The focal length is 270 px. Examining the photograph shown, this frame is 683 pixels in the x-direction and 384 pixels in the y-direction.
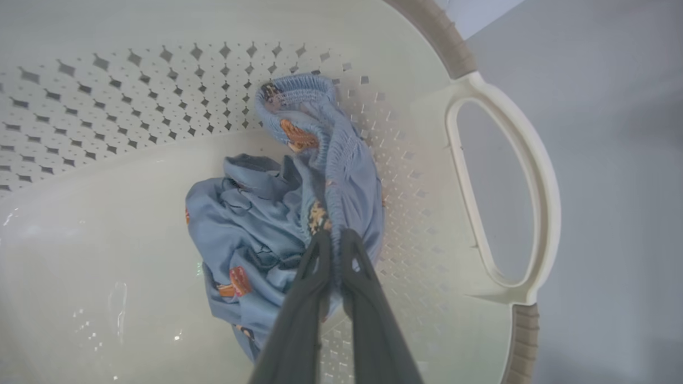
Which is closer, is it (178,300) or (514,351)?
(514,351)

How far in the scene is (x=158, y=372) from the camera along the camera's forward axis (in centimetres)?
19.2

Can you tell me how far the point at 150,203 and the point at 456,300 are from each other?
0.693ft

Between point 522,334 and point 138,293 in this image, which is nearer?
point 522,334

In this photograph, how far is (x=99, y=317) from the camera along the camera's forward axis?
182 mm

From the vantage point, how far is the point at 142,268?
0.195 metres

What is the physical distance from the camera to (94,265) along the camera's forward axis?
0.599 ft

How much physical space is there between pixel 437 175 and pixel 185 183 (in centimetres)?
17.9

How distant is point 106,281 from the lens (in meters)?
0.185

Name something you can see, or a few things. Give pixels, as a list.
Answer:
- clothes (255, 217)

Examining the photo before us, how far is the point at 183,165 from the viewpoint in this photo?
192 mm

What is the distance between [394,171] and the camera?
146mm

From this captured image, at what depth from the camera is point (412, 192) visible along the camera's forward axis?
0.471 ft

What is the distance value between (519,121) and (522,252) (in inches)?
12.81

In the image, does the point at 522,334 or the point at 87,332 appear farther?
the point at 87,332

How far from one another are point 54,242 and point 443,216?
0.802 feet

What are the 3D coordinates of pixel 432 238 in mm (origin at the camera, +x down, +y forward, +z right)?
(25, 143, 48)

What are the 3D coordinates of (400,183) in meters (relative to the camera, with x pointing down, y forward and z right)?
(-0.005, 0.146, 0.032)
